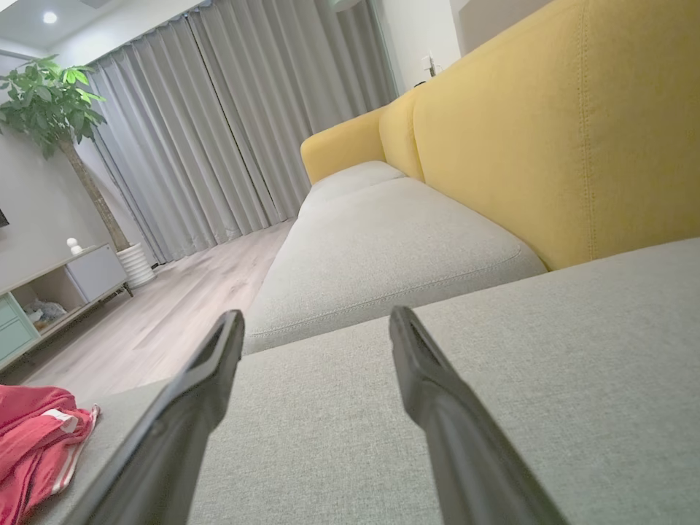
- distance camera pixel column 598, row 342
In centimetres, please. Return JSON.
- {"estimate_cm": 30.8}
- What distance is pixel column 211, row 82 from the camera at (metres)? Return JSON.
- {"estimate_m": 3.432}
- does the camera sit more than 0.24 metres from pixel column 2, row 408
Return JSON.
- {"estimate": true}
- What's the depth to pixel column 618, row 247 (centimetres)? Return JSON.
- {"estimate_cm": 54.9}
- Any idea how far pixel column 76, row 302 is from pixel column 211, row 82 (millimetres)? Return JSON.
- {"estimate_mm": 2351}
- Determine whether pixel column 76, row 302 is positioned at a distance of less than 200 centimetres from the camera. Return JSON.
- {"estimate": false}
